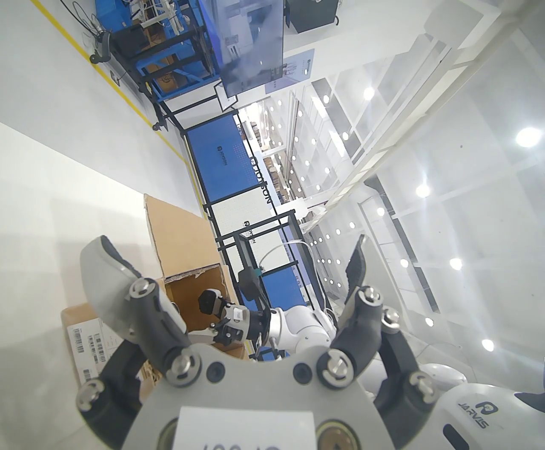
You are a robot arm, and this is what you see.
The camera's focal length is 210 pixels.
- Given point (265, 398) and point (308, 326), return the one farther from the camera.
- Point (308, 326) is deeper.
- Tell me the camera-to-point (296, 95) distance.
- Somewhere near 429 centimeters.
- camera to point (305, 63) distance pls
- Somewhere near 330 centimeters.
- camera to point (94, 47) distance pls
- The depth is 175 centimeters.
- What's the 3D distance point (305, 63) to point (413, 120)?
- The distance is about 274 centimeters.
